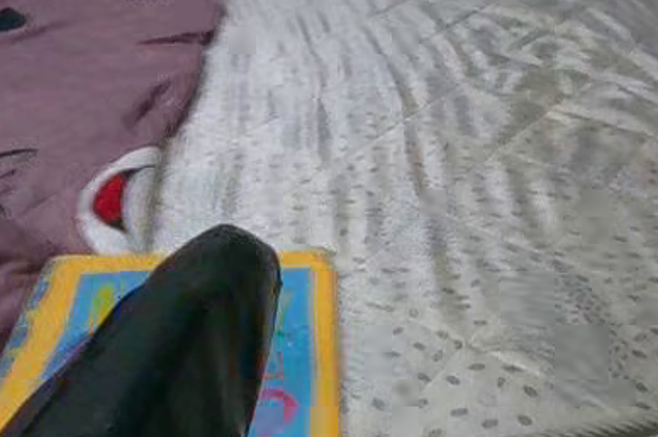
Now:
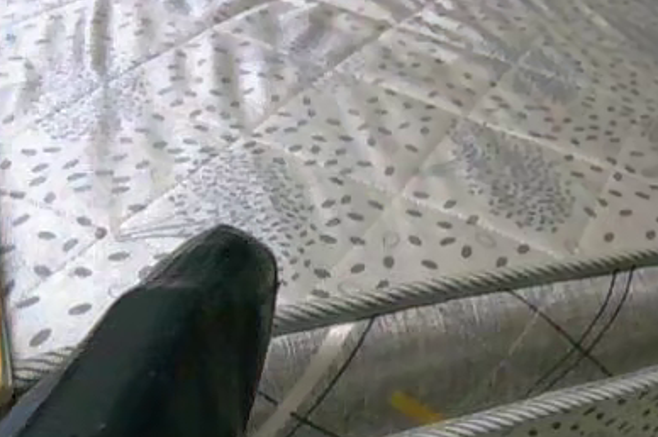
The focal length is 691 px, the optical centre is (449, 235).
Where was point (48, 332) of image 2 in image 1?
[439, 430]
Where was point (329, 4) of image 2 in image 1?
[591, 119]
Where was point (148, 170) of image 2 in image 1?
[480, 288]
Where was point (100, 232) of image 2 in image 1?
[457, 345]
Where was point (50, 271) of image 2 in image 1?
[428, 378]
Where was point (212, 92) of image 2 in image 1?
[513, 213]
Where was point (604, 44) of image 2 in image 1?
out of view
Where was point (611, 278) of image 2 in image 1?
out of view
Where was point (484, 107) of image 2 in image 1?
out of view
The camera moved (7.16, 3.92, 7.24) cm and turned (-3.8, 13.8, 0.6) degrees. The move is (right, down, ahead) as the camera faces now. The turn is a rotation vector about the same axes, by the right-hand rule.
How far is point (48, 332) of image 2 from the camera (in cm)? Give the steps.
Match in image 1: (439, 430)
Lens distortion: small
Without the rotation = (439, 430) rotated by (3.8, -13.8, -0.6) degrees = (272, 388)
Shift in x = 272 - 48 = 224 px
Pixels from centre = 272 - 449 = -177 px
Depth = (focal length * move right - pixels from centre * move ahead) / shift = (691 * 7.16 - (-177) * 7.24) / 224 = (4947.56 - (-1281.48)) / 224 = 6229.04 / 224 = 27.8 cm
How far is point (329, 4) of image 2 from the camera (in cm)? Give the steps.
Match in image 1: (591, 119)
Lens distortion: small
Without the rotation = (591, 119) rotated by (3.8, -13.8, -0.6) degrees = (422, 73)
Shift in x = 422 - 329 = 93 px
Pixels from centre = 422 - 449 = -27 px
Depth = (focal length * move right - pixels from centre * move ahead) / shift = (691 * 7.16 - (-27) * 7.24) / 93 = (4947.56 - (-195.48)) / 93 = 5143.04 / 93 = 55.3 cm
